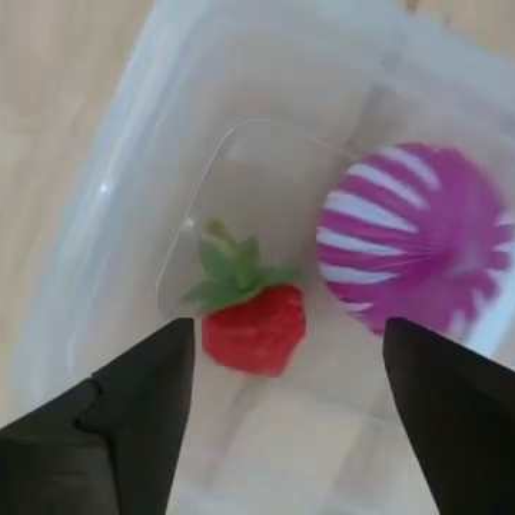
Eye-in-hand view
[request] If the image were flipped so that up becomes down, which side of the small red strawberry at x=245, y=295 would the magenta ball be on, left or right?
[reply] Right.
[request] If a detector's box slid from the small red strawberry at x=245, y=295 onto the magenta ball by mistake, did it slide right or left?
[reply] Right.
